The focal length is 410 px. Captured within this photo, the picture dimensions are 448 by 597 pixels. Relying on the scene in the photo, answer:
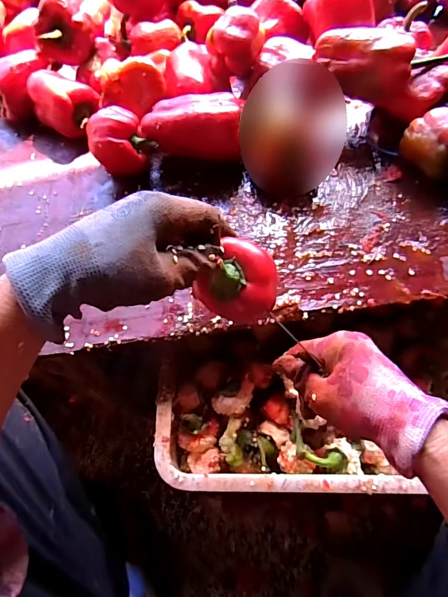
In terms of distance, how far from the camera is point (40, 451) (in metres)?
0.379

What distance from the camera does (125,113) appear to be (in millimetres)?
486

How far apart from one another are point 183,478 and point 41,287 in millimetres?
277

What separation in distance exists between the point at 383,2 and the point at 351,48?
164mm

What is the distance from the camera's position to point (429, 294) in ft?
1.411

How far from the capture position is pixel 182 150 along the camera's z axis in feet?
1.588

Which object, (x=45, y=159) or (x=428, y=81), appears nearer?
(x=428, y=81)

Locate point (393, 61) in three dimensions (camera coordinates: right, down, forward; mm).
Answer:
(189, -264, 457)

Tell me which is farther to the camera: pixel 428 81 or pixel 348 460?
pixel 428 81

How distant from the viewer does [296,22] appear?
0.545 meters

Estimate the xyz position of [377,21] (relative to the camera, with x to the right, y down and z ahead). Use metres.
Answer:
(0.210, -0.378, 0.559)

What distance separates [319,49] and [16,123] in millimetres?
412

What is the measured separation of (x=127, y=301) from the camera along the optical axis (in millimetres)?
248

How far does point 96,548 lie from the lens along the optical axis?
38.2cm

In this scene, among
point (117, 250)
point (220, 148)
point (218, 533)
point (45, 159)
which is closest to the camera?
point (117, 250)

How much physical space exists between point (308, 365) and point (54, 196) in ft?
1.253

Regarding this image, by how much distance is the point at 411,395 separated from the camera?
285mm

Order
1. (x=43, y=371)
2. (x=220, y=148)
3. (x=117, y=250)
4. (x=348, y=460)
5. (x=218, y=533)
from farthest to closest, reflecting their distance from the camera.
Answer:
(x=43, y=371) → (x=218, y=533) → (x=220, y=148) → (x=348, y=460) → (x=117, y=250)

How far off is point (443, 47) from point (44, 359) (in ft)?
2.427

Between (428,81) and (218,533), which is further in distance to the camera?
(218,533)

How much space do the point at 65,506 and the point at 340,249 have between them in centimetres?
37.9

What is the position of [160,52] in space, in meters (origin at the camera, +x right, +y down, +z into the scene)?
(-0.088, -0.341, 0.568)

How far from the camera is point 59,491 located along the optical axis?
0.378 meters
